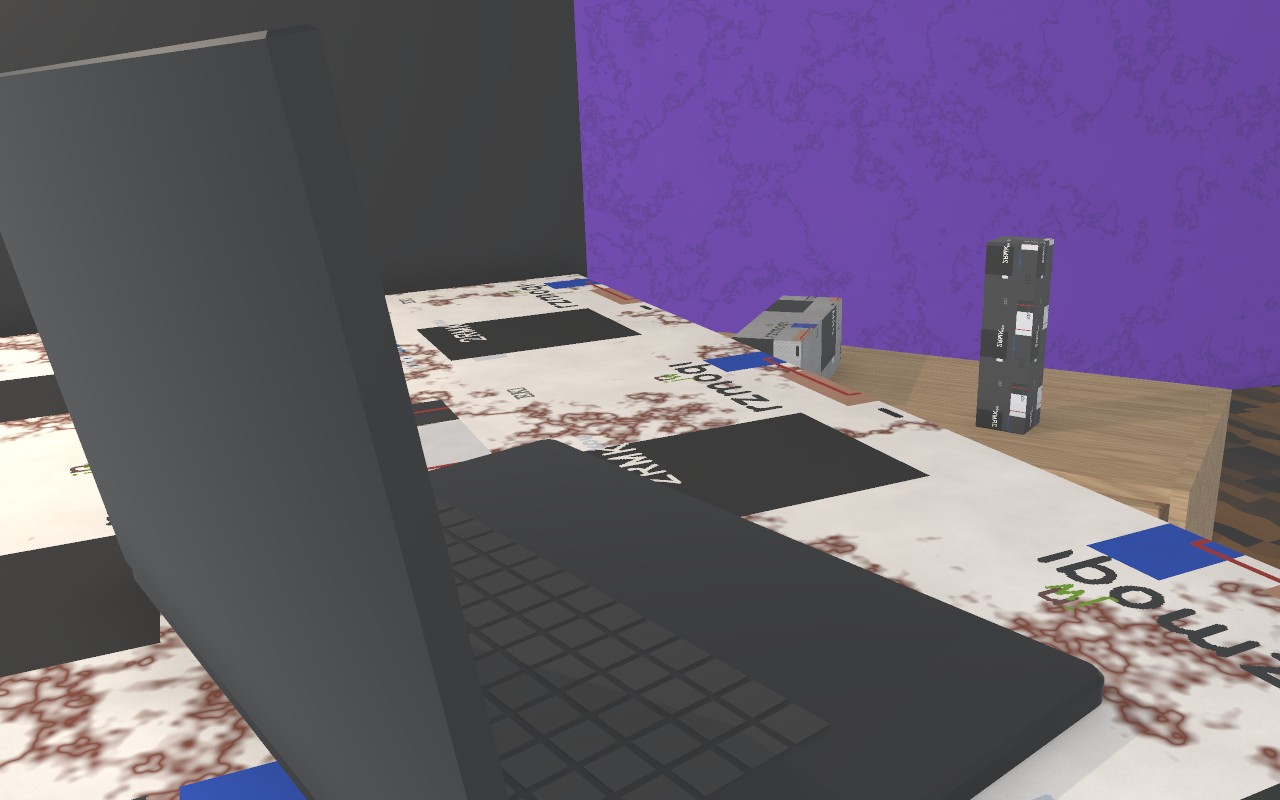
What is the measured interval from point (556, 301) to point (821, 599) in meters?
0.693

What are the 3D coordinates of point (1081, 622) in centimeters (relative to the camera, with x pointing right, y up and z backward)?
(17.6, -8.9, -42.0)

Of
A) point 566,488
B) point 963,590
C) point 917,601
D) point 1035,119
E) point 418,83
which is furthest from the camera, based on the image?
point 1035,119

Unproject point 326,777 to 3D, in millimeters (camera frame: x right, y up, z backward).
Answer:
(-87, -105, -293)

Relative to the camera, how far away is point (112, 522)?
1.561 ft

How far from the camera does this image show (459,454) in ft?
2.092

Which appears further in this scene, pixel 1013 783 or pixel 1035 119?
pixel 1035 119

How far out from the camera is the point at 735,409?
2.311 ft

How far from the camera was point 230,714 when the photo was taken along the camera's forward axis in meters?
0.379

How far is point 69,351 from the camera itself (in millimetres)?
395

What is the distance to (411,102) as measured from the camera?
1097mm

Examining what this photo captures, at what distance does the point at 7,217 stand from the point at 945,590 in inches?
15.90

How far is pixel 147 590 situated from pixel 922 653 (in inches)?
13.01

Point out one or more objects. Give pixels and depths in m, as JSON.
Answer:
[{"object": "laptop", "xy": [330, 526], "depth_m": 0.204}]

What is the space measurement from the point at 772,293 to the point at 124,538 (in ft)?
7.713

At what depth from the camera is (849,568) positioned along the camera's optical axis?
0.447m

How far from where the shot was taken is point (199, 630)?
38.4 cm

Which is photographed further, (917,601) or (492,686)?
(917,601)
